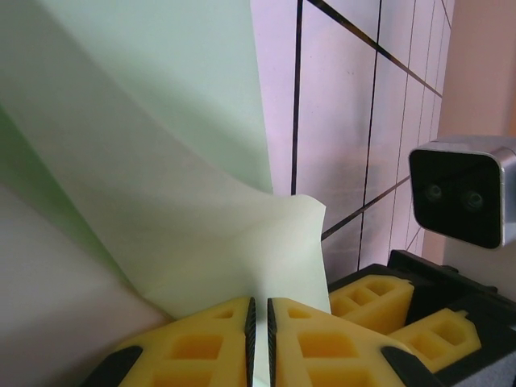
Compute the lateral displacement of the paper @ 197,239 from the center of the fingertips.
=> Should be 0.016 m to the left.
